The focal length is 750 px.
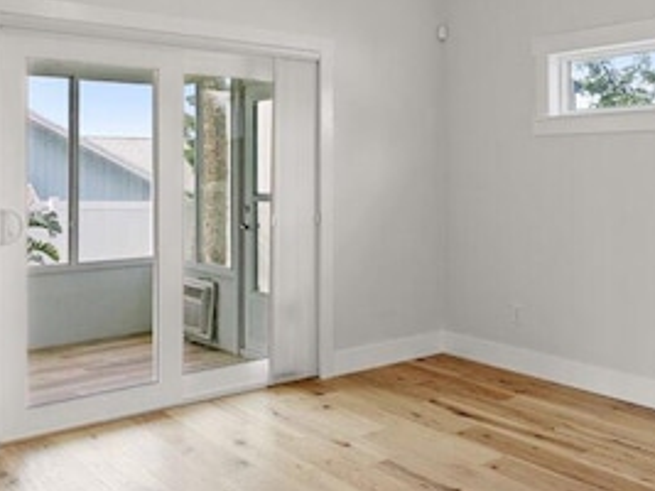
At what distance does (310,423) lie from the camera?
3.91 m

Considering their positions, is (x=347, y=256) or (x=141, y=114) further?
(x=347, y=256)

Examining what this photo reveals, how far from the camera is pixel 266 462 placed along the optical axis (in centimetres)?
340

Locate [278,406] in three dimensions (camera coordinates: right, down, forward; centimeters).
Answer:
(-26, 85, 418)

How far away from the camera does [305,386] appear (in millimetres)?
4555

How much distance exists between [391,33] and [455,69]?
53 cm

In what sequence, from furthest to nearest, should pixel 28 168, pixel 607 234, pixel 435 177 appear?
pixel 435 177
pixel 607 234
pixel 28 168

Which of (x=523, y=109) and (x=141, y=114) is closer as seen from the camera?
(x=141, y=114)

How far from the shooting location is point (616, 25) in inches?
160

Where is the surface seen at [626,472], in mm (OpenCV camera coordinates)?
(1257, 936, 3271)

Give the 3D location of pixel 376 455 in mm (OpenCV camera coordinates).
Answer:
(221, 917, 3481)

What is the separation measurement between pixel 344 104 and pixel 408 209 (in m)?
0.87

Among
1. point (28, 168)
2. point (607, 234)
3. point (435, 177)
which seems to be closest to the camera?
point (28, 168)

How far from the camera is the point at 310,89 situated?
4.55m

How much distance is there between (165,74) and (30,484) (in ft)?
6.74

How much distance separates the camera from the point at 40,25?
350 centimetres

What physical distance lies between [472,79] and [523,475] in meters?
2.67

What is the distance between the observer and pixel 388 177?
497 cm

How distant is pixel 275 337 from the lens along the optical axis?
453 cm

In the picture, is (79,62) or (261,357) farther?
(261,357)

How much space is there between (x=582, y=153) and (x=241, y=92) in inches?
79.5

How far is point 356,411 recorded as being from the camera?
409cm

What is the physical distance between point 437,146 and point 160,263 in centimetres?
217
